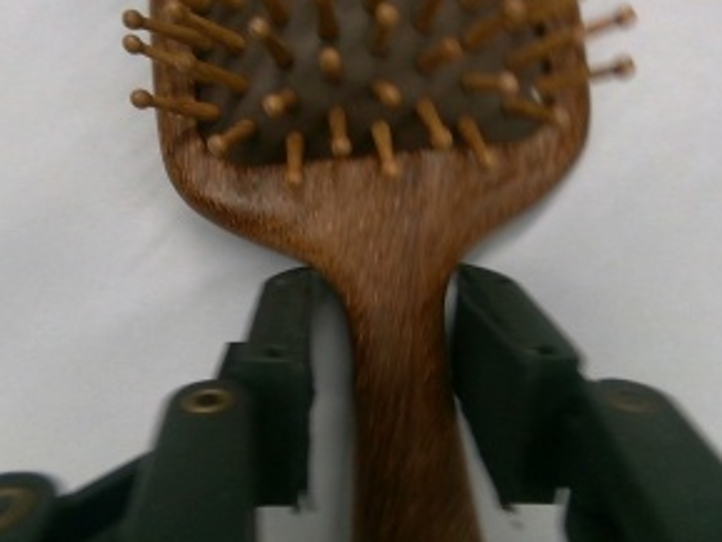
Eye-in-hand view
Q1. Pixel column 693, row 126 and pixel column 193, row 285: distance?
A: 11.1 cm
B: 3.2 cm
C: 5.9 cm
D: 1.7 cm
A1. A

Q2. Pixel column 186, row 405 and pixel column 268, row 533: distance?
A: 5.2 cm
B: 23.7 cm
C: 2.5 cm
D: 11.2 cm
A2. A

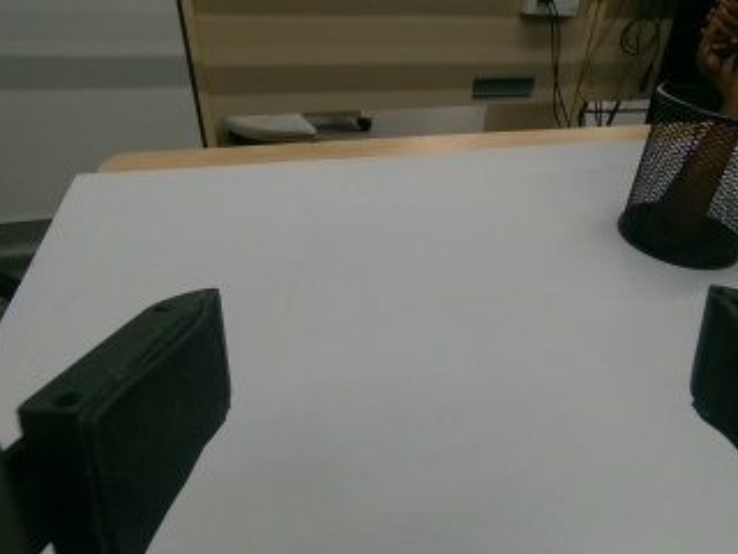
Q3. Pixel column 457, row 375 and pixel column 665, row 250: distance?
A: 2.9 cm
B: 5.3 cm
C: 9.9 cm
D: 18.4 cm
A3. D

Q4. Pixel column 363, row 356 and pixel column 476, row 352: distance?
A: 5.6 cm
B: 11.9 cm
A4. A

